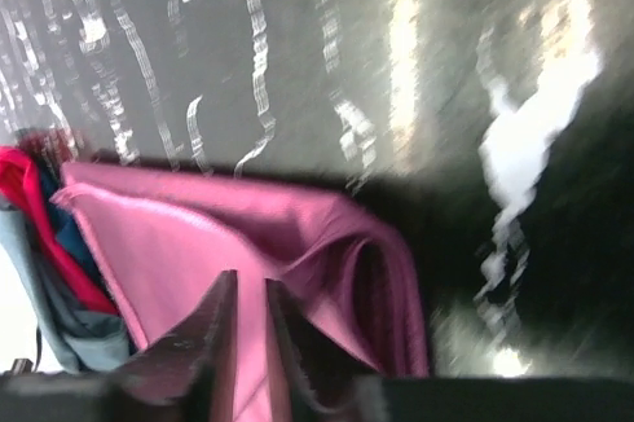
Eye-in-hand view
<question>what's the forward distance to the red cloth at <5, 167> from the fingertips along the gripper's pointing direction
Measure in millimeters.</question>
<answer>214 mm.</answer>
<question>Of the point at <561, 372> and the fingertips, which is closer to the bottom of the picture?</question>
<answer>The point at <561, 372>.</answer>
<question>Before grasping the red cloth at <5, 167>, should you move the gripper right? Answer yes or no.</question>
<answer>No.</answer>
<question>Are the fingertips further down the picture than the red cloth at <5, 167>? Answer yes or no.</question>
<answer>Yes.</answer>
